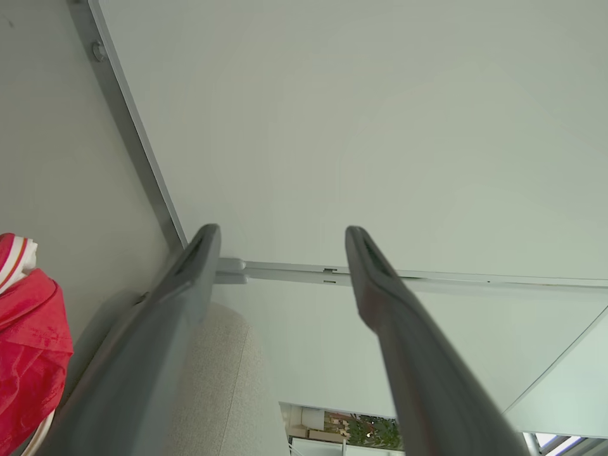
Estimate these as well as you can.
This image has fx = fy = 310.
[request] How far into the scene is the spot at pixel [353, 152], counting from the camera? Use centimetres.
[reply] Approx. 68.6 cm.
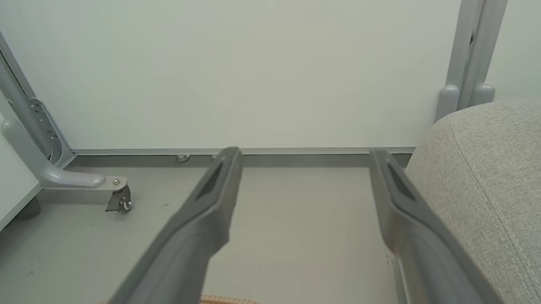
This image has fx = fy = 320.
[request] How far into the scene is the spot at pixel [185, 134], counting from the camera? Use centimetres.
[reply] Approx. 85.9 cm.
